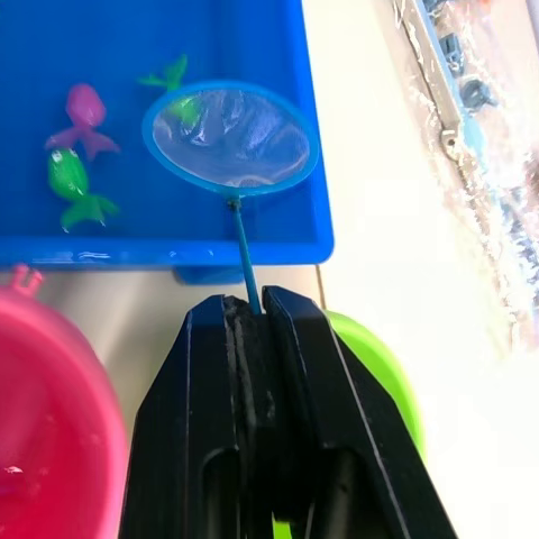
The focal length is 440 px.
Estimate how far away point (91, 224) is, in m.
0.21
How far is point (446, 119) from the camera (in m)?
0.39
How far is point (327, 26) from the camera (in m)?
0.35
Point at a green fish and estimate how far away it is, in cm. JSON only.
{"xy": [67, 174], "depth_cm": 20.2}
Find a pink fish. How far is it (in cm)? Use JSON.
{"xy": [84, 107], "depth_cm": 21.2}
